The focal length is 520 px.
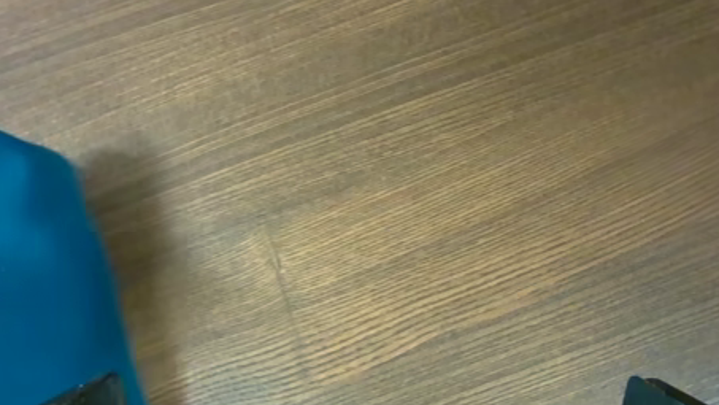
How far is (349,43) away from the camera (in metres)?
0.34

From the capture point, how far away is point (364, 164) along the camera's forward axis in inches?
12.42

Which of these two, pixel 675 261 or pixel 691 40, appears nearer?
pixel 675 261

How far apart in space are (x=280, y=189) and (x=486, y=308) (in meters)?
0.14

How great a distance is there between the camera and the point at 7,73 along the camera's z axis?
0.37 meters

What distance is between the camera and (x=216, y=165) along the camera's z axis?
32.8cm

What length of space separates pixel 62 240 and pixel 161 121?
95mm

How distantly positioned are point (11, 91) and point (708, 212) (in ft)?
1.48

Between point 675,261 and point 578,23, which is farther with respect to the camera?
point 578,23

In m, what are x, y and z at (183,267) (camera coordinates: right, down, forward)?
(-0.104, 0.039, 0.310)

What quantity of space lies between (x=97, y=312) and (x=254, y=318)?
8.7cm

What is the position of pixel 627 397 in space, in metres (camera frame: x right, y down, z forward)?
(0.049, 0.036, 0.091)

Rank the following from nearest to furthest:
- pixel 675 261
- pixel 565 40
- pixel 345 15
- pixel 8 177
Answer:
pixel 675 261 < pixel 8 177 < pixel 565 40 < pixel 345 15

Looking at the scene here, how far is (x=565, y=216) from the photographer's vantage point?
0.949 ft

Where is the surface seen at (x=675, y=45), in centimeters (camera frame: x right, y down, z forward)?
(19.9, -9.9, 31.3)

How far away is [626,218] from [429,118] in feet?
0.42

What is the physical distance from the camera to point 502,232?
29.1 cm

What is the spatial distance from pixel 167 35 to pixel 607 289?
0.33 meters

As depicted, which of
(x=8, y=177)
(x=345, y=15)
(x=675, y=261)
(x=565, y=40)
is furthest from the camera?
(x=345, y=15)

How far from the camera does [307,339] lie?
0.943ft

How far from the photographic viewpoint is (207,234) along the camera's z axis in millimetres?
315

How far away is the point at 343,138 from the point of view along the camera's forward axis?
32.3 cm
